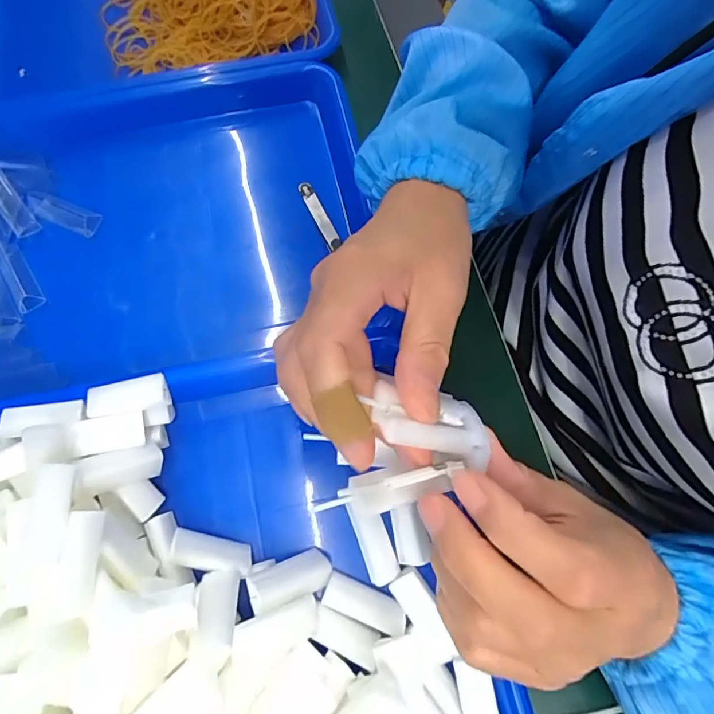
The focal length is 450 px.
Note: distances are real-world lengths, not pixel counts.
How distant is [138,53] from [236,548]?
1.347 ft

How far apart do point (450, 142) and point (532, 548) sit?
180mm

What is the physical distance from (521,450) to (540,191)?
166 millimetres

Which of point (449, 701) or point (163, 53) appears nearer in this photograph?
point (449, 701)

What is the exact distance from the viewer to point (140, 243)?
12.58 inches

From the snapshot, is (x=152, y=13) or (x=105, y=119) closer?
(x=105, y=119)

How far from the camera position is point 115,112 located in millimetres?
327

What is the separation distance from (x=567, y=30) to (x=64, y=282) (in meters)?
0.365

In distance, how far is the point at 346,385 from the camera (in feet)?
0.545

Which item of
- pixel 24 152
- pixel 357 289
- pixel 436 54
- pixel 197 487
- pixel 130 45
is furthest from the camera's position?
pixel 130 45

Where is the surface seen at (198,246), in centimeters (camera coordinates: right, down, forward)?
(-12.0, -8.4, 32.0)

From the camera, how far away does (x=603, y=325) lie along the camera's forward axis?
23.7 centimetres

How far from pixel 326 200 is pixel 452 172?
5.39 inches

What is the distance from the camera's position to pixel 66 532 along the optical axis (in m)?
0.206

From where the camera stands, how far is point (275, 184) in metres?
0.342

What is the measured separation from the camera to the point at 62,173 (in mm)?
321

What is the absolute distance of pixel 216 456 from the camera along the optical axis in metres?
0.289

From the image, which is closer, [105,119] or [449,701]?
[449,701]

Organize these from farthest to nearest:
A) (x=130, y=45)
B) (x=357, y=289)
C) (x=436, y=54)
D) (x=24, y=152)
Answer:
(x=130, y=45) > (x=24, y=152) > (x=436, y=54) > (x=357, y=289)

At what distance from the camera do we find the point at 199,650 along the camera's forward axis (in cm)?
20.9

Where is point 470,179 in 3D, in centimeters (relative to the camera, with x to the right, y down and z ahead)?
(5.5, -9.1, 22.8)

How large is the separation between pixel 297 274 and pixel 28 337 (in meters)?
0.191

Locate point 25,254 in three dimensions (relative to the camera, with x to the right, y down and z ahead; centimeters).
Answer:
(-25.0, -7.8, 30.5)
